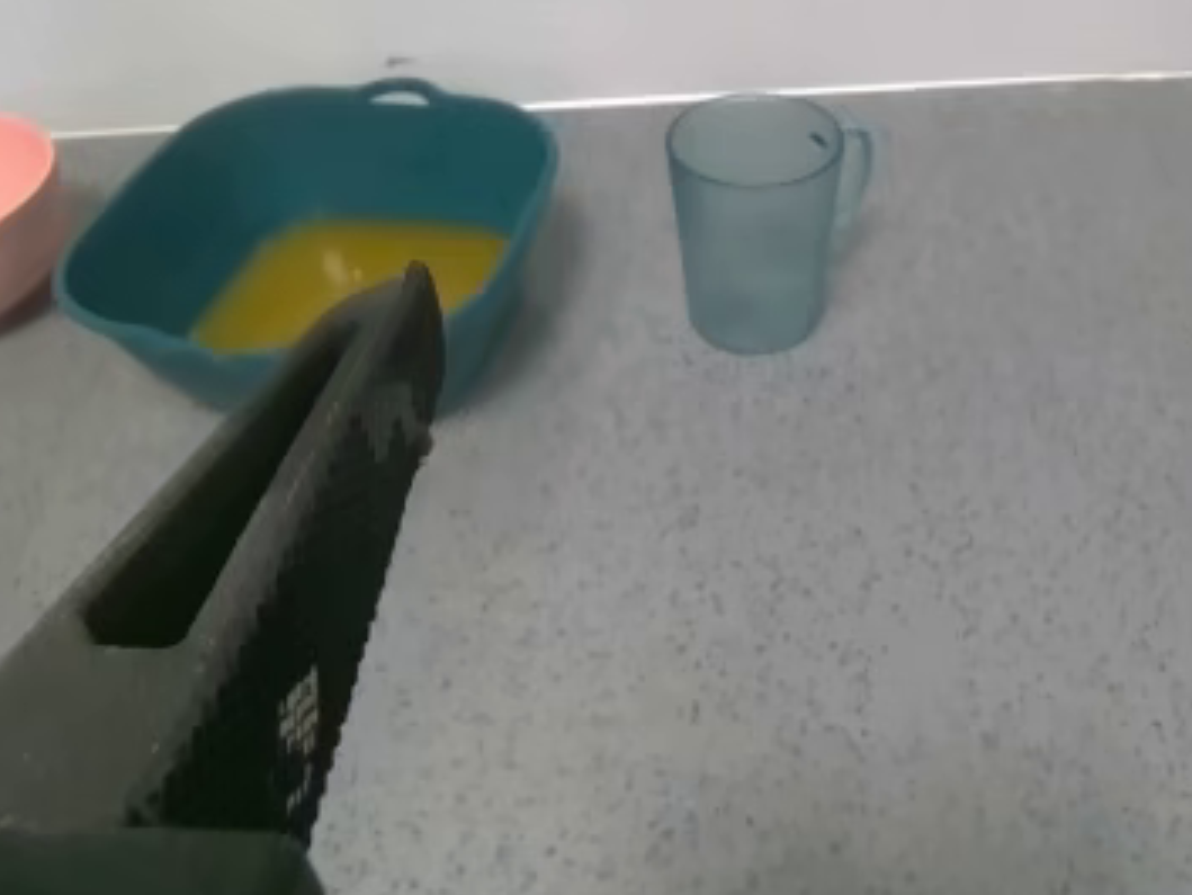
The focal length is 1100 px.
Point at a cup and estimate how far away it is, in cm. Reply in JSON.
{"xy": [761, 224], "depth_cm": 50.6}
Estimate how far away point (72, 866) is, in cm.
6.1
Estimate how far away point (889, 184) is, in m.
0.688
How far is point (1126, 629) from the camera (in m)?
0.447
